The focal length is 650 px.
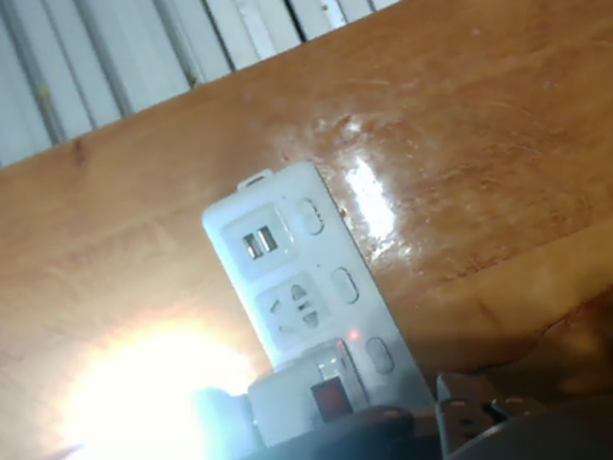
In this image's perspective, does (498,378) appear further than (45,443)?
No

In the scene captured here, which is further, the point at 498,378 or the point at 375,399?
the point at 498,378

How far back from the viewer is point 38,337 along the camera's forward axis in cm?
40.2

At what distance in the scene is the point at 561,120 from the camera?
0.379 metres

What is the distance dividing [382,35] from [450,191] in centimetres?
10.3

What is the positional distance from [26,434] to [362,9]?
0.323 metres

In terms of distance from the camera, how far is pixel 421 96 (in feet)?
1.274

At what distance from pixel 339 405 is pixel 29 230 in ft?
0.754

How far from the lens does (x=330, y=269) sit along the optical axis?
35.6cm

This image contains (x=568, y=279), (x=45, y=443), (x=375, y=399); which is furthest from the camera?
(x=45, y=443)

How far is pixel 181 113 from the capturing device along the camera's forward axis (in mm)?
403

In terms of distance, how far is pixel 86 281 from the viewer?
0.402 meters

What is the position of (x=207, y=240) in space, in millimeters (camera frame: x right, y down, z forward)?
(-59, 7, 396)

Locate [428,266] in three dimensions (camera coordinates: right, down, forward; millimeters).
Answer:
(72, 22, 381)

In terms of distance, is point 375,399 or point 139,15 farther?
point 139,15

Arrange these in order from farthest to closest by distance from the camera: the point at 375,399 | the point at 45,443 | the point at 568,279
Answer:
the point at 45,443 → the point at 568,279 → the point at 375,399

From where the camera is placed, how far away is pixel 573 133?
14.88 inches

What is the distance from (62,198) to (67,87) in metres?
0.069

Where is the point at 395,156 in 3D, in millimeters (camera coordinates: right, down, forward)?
(53, -44, 388)

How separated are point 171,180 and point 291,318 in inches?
4.56

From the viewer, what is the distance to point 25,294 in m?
0.405

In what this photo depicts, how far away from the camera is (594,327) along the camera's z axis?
369mm

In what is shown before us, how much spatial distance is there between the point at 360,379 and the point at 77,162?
0.214m
